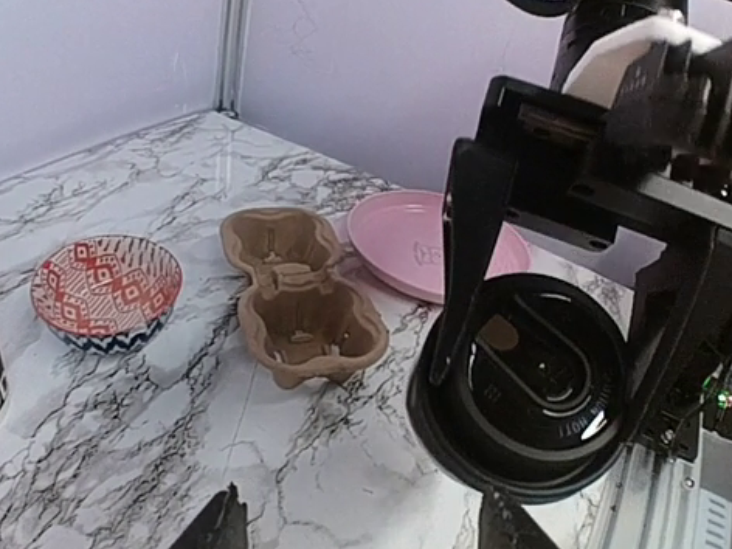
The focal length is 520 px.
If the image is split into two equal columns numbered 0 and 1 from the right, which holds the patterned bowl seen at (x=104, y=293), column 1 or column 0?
column 1
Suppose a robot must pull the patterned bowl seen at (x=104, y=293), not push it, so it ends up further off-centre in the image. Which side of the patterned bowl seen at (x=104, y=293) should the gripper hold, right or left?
left
